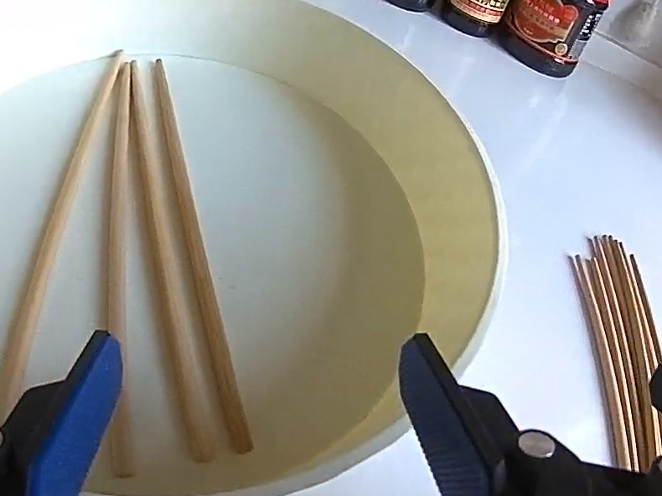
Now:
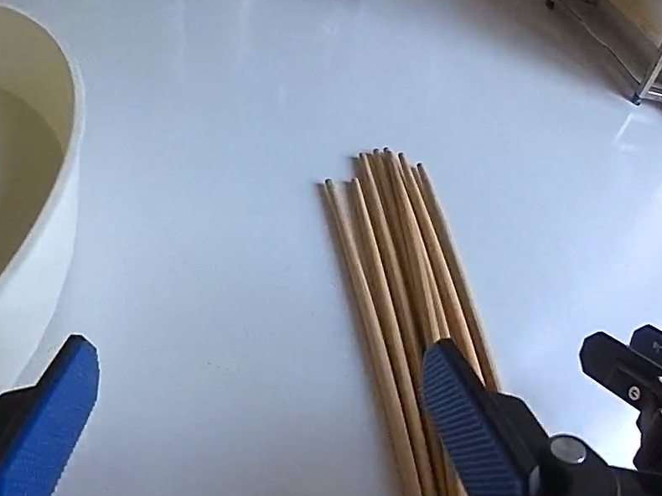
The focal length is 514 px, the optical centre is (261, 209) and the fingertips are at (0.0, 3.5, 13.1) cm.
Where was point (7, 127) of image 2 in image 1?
[332, 140]
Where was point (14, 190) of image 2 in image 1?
[357, 208]
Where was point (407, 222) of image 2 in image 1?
[633, 307]
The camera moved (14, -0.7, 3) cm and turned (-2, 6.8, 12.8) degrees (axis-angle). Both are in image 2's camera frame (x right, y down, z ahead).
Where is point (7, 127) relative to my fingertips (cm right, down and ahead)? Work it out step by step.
Match in image 1: (332, 140)
Lens distortion: too large to triangulate
Depth ≈ 26.5 cm
Right of the camera ≈ -14.4 cm
Down from the camera ≈ -4.6 cm
From the fingertips = (right, down, depth) − fingertips = (-14.4, -4.6, 26.5) − (0.0, 3.5, 13.1) = (-14.4, -8.1, 13.4) cm
Between the fingers? no
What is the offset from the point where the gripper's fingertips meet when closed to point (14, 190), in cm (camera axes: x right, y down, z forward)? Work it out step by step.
Match in image 1: (357, 208)
Lens distortion: too large to triangulate
Depth ≈ 23.7 cm
Right of the camera ≈ -12.4 cm
Down from the camera ≈ -0.9 cm
From the fingertips = (right, down, depth) − fingertips = (-12.4, -0.9, 23.7) − (0.0, 3.5, 13.1) = (-12.4, -4.4, 10.6) cm
Between the fingers? no
